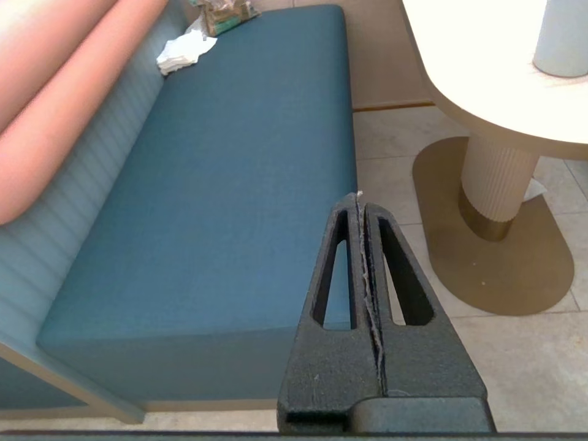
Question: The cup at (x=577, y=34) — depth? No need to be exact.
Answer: Its depth is about 36 cm.

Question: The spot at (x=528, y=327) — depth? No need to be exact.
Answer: Its depth is about 98 cm.

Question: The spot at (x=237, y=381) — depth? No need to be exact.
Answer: Its depth is about 72 cm.

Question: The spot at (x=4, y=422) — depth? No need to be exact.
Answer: Its depth is about 102 cm.

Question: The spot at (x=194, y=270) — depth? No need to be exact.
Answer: Its depth is about 63 cm.

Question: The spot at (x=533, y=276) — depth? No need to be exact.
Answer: Its depth is about 107 cm.

